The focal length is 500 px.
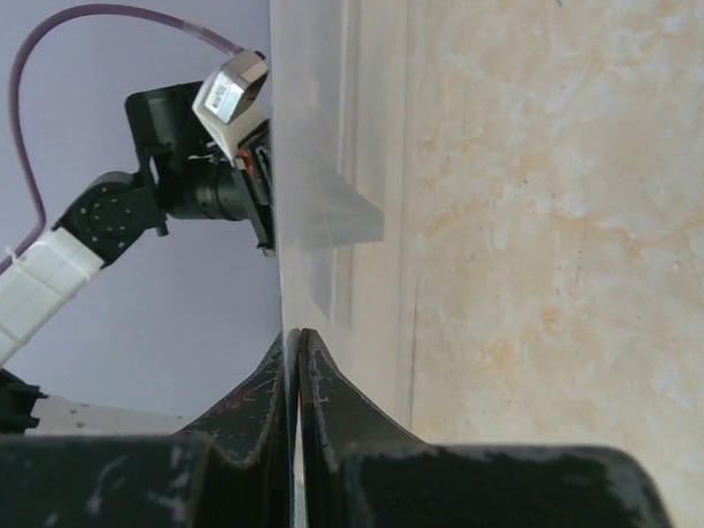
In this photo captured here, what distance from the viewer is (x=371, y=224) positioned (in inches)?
16.41

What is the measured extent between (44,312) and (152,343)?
0.402 m

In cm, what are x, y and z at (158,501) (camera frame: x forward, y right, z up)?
(3.0, -1.2, -1.5)

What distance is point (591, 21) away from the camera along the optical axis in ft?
0.743

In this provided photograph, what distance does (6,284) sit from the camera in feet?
1.343

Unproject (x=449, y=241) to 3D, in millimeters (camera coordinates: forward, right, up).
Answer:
(345, 65, 15)

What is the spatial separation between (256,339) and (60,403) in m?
0.400

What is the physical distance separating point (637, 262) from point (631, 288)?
0.011 metres

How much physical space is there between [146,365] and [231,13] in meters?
0.586

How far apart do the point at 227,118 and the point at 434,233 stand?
0.550 ft

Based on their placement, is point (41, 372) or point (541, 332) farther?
point (41, 372)

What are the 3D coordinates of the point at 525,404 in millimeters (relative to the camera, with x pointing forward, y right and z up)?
(283, 95, -78)

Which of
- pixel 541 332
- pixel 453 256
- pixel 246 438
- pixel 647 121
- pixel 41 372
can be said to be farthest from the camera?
pixel 41 372

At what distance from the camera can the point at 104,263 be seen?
42.4 centimetres

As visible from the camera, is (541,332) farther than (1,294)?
No

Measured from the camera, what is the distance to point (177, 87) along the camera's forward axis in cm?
40.4

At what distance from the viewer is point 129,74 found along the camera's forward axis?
738 mm

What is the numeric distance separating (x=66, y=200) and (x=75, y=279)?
0.386 m

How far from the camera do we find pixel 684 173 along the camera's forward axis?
19.2 cm

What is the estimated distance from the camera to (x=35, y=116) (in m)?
0.701

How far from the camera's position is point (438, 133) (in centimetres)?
35.1

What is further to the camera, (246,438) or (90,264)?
(90,264)

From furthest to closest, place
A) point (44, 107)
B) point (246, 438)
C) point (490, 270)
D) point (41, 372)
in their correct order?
point (41, 372)
point (44, 107)
point (490, 270)
point (246, 438)
